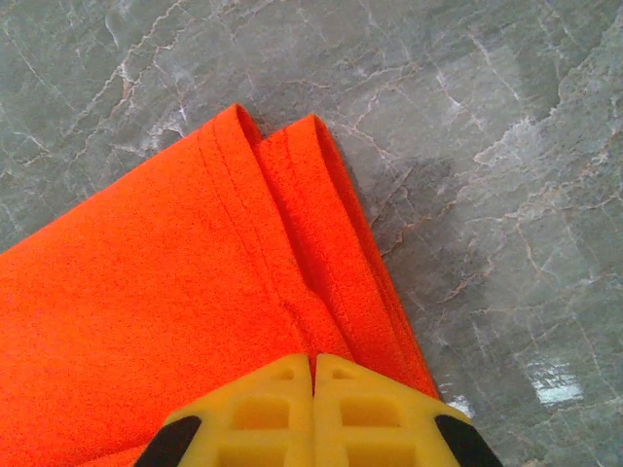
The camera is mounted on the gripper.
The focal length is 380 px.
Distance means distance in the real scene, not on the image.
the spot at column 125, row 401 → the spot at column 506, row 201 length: 16.3 cm
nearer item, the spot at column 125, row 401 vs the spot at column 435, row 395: the spot at column 435, row 395
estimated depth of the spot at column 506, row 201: 12.3 cm
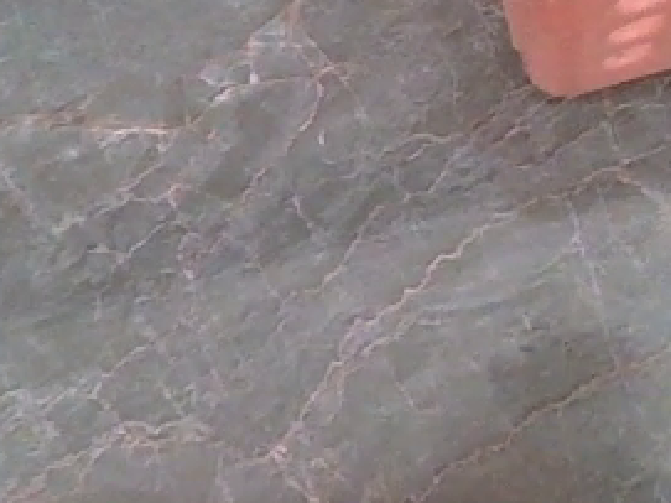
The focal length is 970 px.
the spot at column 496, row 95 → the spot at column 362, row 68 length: 2.8 cm
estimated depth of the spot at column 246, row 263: 20.3 cm
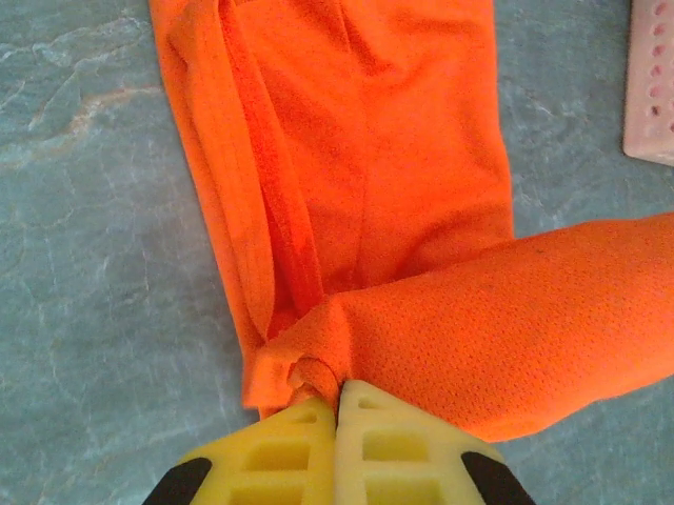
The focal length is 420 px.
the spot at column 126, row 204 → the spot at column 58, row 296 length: 4.8 cm
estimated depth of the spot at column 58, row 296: 17.6 cm
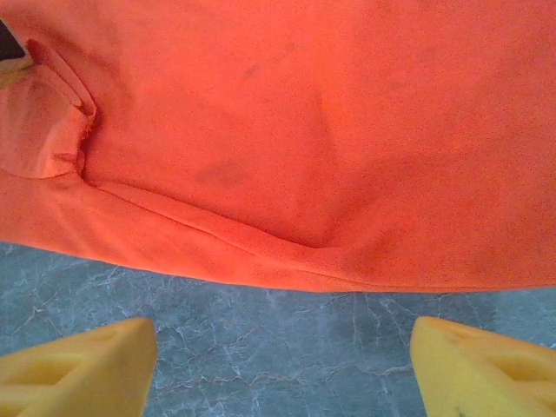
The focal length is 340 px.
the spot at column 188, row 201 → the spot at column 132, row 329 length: 15.2 cm
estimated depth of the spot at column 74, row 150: 26.1 cm
